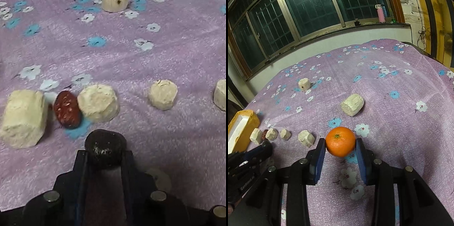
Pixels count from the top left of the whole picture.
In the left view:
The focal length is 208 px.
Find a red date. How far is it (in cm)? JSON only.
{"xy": [67, 109], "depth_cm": 13.9}
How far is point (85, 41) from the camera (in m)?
0.208
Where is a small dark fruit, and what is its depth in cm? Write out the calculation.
Location: (105, 146)
Opposite edges: (85, 149), (125, 149)
Size in the image = 125 - 85 = 40 px
True size ~ 2.4 cm
Distance = focal length * true size / size in the image = 208 * 2.4 / 40 = 12.5 cm
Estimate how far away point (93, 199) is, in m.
0.112
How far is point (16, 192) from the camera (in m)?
0.115
